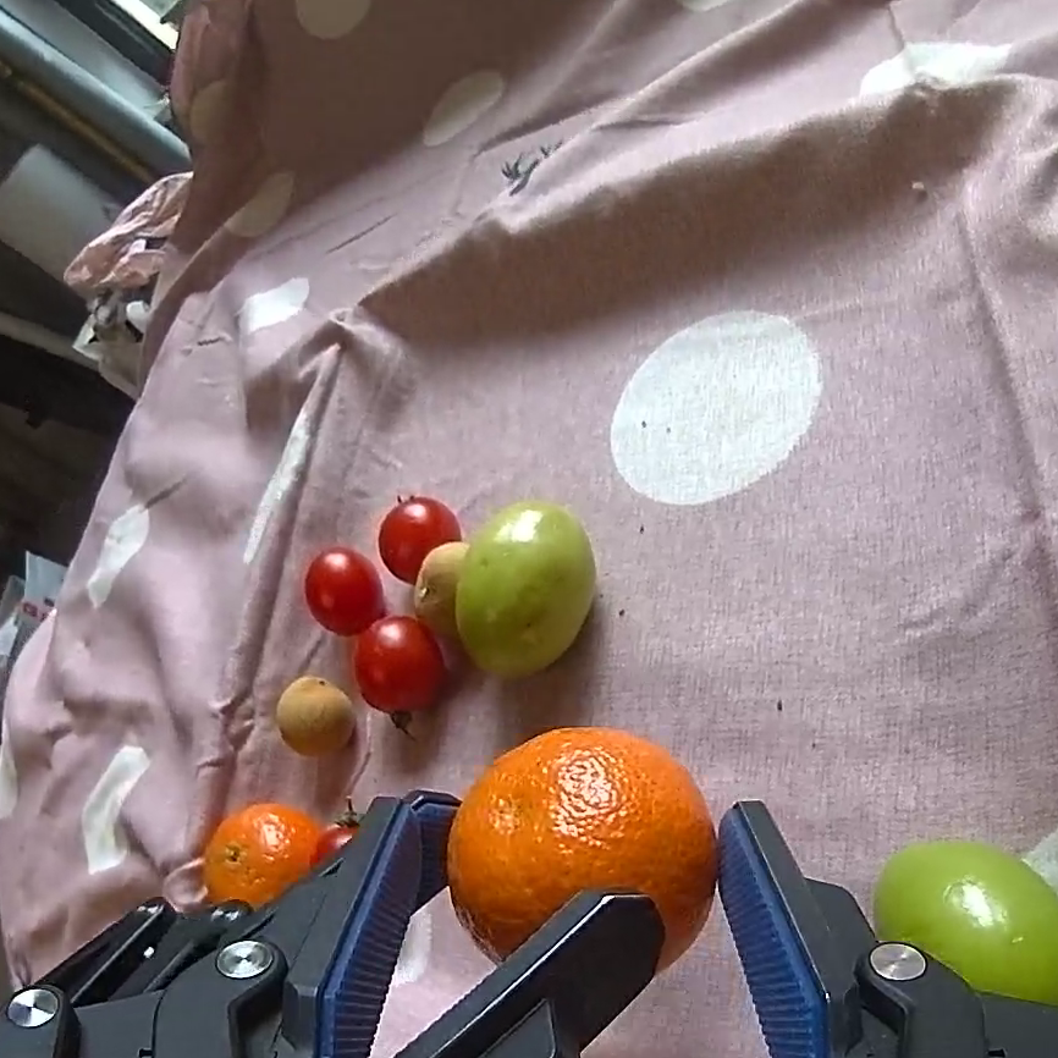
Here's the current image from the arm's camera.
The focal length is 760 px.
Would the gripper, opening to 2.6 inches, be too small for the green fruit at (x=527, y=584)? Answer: No
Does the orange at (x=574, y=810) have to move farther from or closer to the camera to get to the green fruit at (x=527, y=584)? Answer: Farther
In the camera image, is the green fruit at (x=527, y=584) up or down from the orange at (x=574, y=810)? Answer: Up
